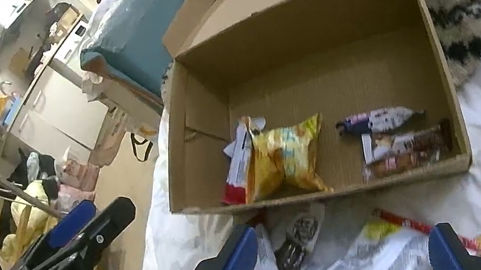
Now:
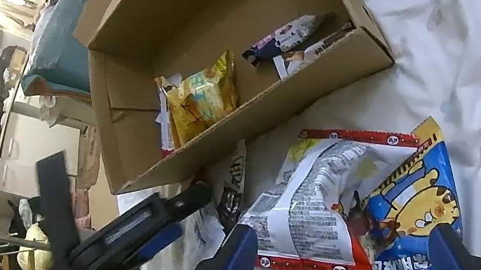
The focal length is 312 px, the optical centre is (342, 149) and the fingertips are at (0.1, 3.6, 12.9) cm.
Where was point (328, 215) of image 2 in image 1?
out of view
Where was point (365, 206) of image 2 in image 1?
out of view
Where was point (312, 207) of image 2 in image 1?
out of view
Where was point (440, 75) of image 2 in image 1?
out of view
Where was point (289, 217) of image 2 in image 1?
out of view
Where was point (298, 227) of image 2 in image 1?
out of view
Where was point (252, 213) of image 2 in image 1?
out of view
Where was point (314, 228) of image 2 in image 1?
out of view
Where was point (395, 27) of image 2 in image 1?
[475, 139]
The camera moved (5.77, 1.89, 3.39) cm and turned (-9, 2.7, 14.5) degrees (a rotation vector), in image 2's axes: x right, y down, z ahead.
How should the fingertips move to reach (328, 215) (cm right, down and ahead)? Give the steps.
In image 1: out of view, so can't triangulate
Depth by eye ≈ 14.8 cm
Right of the camera = (x − centre x) × depth / focal length = (328 − 342) × 14.8 / 312 = -0.7 cm
Down from the camera = (y − centre y) × depth / focal length = (215 − 149) × 14.8 / 312 = 3.1 cm
Offset = (right, down, depth) − fingertips = (-0.7, 3.1, 14.8) − (0.1, 3.6, 12.9) = (-0.8, -0.5, 1.9) cm
Would closing now pinch that exact spot? no
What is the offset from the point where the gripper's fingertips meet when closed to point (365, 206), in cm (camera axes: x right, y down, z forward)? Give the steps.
In image 1: out of view, so can't triangulate
Depth by eye ≈ 19.6 cm
Right of the camera = (x − centre x) × depth / focal length = (365 − 342) × 19.6 / 312 = 1.4 cm
Down from the camera = (y − centre y) × depth / focal length = (206 − 149) × 19.6 / 312 = 3.6 cm
Offset = (right, down, depth) − fingertips = (1.4, 3.6, 19.6) − (0.1, 3.6, 12.9) = (1.3, 0.0, 6.7) cm
Would closing now pinch that exact spot? no
